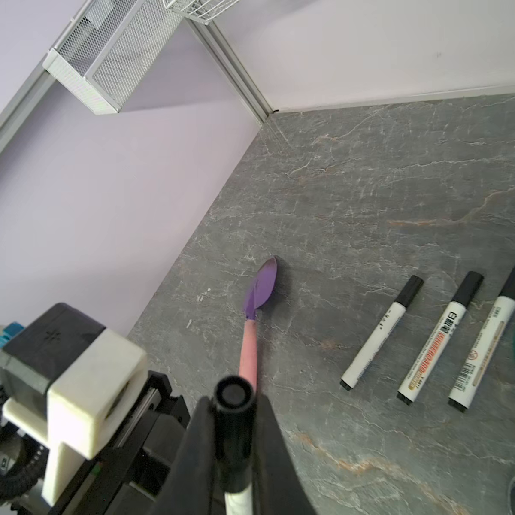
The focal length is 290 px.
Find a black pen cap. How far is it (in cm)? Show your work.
Pixel: (467, 288)
Edges: (459, 303), (477, 272)
Size in the image = sqrt((477 - 459)^2 + (303 - 272)^2) = 36 px
True size ≈ 3.3 cm
Distance from the camera = focal length * true size / size in the image = 290 * 3.3 / 36 = 26.6 cm
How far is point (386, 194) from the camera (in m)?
0.393
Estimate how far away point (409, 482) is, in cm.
24.9
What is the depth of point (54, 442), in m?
0.107
